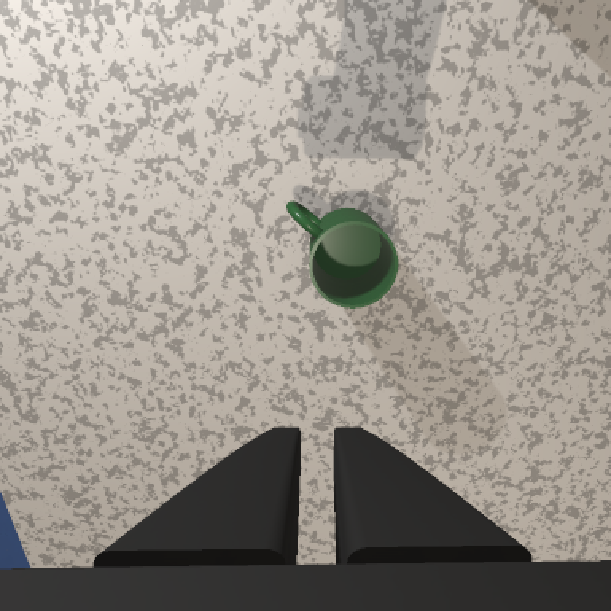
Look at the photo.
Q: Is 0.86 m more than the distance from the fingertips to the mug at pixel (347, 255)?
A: Yes
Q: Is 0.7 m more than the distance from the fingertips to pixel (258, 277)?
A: Yes
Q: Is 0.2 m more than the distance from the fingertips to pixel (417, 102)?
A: No
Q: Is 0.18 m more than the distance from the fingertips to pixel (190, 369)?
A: No
